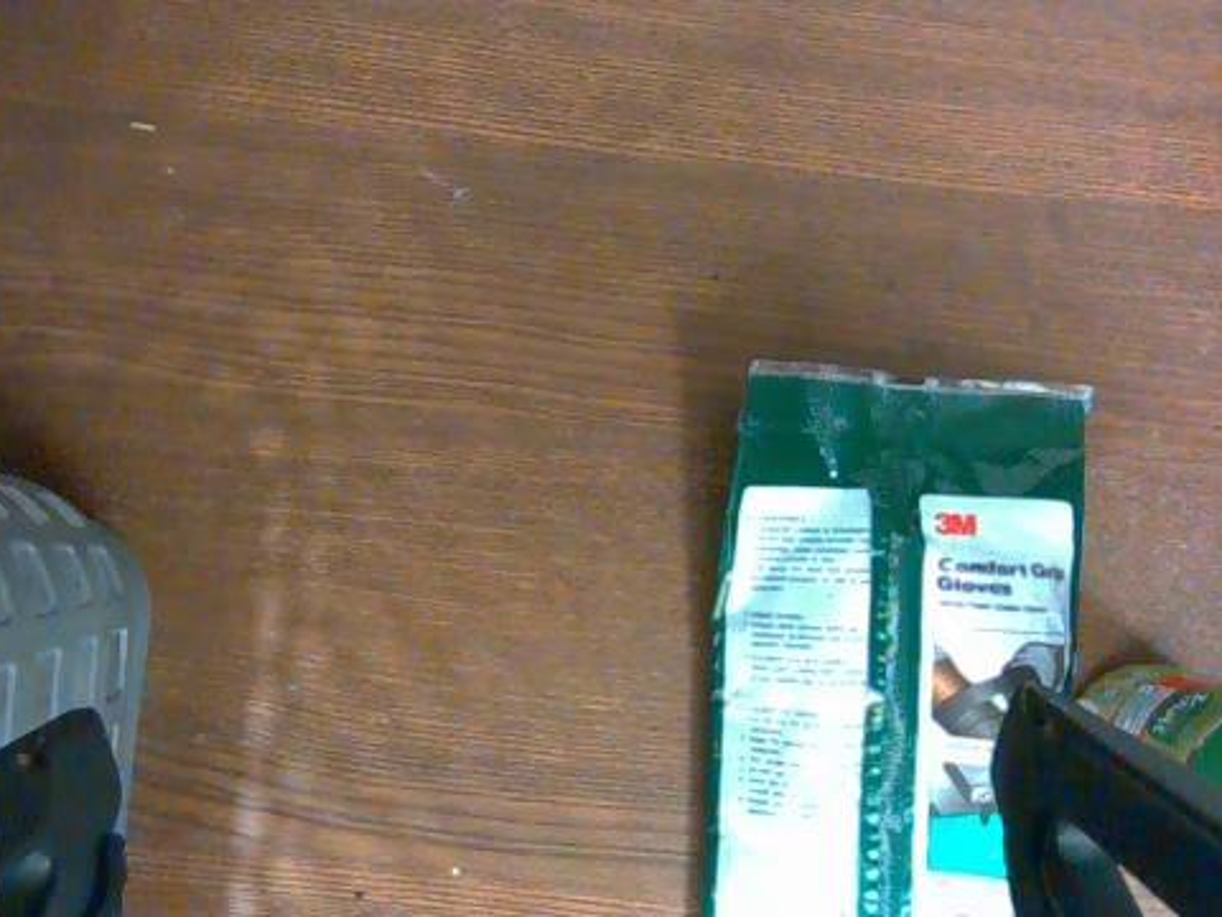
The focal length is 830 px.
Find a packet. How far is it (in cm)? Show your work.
Position in the image: (905, 508)
Edges: (717, 637), (1073, 661)
Apparent span = √((1073 - 717)² + (661 - 637)²) = 357 px
Real span ≈ 13.0 cm
Depth = focal length × real span / apparent span = 830 × 13.0 / 357 = 30.2 cm
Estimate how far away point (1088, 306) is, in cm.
31.6
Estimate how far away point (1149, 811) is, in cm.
6.7
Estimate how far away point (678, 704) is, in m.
0.309
